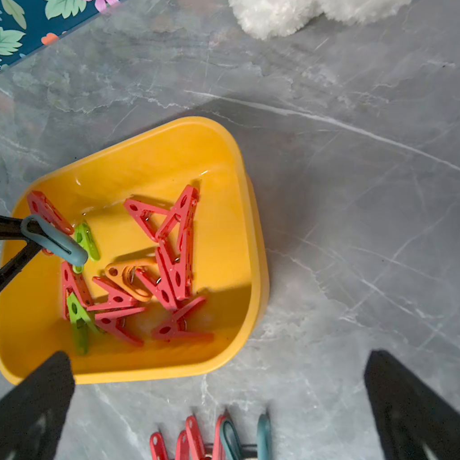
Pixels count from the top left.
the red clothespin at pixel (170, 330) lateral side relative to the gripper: left
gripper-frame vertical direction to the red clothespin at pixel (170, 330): down
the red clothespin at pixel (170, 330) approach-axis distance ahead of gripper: 11.3 cm
